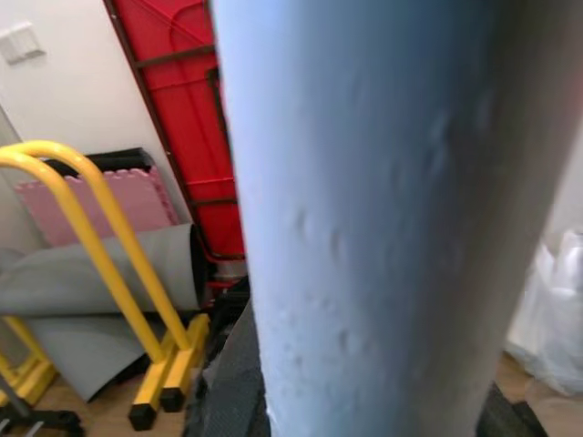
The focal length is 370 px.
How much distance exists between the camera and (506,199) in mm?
45

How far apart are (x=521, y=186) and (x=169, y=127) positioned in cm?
102.4

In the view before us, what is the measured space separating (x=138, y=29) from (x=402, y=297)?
3.309ft

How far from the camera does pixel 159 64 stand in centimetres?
90.0

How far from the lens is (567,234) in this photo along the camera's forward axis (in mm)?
824

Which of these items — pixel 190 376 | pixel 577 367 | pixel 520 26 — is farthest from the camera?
pixel 190 376

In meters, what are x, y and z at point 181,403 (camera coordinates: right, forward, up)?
(-0.286, 0.961, -0.499)

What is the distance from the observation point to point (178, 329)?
1011mm

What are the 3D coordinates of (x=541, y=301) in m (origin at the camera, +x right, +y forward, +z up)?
(0.555, 0.806, -0.194)

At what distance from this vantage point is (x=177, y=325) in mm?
1005

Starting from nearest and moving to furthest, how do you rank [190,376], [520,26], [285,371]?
[520,26] < [285,371] < [190,376]

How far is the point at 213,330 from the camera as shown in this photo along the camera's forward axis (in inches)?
32.03

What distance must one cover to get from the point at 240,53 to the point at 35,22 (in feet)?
4.104

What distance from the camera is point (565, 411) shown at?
76.5cm

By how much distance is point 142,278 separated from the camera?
929 mm

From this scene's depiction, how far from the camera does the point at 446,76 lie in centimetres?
3.9

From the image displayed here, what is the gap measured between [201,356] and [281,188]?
114.2 centimetres

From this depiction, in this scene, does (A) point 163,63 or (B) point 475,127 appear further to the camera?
(A) point 163,63

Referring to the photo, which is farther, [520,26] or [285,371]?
[285,371]

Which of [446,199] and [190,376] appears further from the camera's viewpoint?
[190,376]

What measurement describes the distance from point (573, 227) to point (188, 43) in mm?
1010

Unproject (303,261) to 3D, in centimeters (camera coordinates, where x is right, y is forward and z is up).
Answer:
(0.2, 5.0, -0.6)

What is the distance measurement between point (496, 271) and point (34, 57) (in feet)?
4.327
